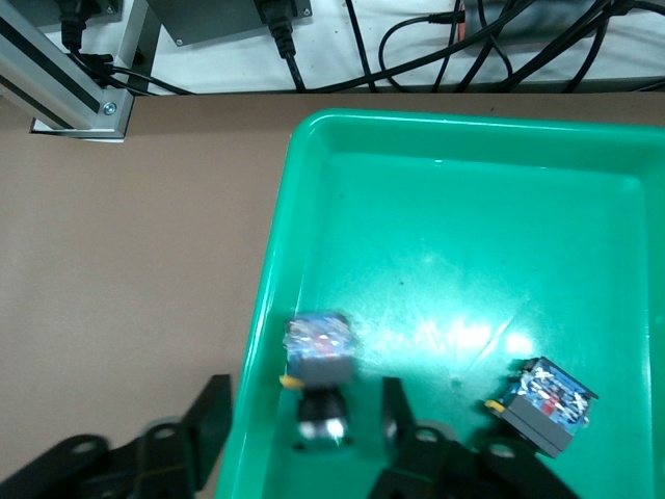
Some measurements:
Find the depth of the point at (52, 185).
32.6 cm
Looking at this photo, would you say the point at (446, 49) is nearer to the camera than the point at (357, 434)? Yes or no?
no
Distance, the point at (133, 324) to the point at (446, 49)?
29.3 cm
